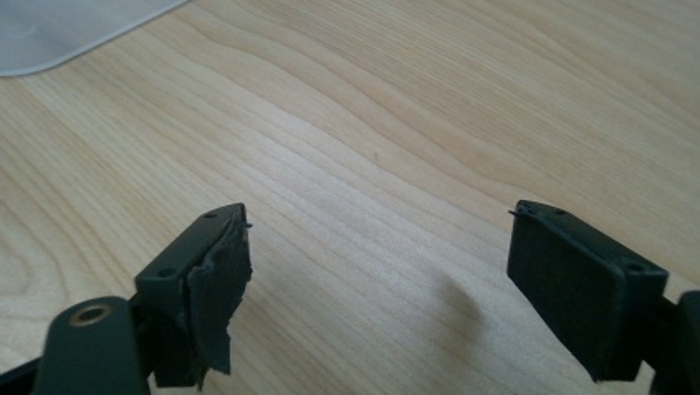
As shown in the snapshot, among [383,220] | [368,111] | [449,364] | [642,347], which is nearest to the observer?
[642,347]

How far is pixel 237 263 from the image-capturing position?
8.3 cm

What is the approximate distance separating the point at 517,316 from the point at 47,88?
0.638 feet

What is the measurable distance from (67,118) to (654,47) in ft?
0.946

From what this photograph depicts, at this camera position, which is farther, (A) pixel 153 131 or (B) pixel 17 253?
(A) pixel 153 131

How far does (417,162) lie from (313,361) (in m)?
0.080

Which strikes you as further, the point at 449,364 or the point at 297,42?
the point at 297,42

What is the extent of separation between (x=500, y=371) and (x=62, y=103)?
18.3 centimetres

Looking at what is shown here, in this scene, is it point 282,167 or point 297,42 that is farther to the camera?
point 297,42

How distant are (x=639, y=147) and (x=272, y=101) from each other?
16.1 centimetres

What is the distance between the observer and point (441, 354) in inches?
4.19

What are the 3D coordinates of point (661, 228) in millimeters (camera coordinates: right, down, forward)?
(119, 12, 136)

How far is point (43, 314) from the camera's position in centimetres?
10.2

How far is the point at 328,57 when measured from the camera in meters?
0.167

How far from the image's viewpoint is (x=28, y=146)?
129 mm

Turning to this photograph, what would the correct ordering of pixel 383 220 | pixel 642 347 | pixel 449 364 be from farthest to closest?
1. pixel 383 220
2. pixel 449 364
3. pixel 642 347

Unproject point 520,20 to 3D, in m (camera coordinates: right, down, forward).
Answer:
(0.095, -0.098, 0.198)

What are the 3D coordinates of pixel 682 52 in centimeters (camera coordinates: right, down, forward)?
(18.4, -8.1, 19.8)

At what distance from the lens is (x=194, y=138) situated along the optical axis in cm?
13.7

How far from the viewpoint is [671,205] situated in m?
0.142

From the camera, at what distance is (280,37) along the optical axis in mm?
171

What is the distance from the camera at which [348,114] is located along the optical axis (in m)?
0.150

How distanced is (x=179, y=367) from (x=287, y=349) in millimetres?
44
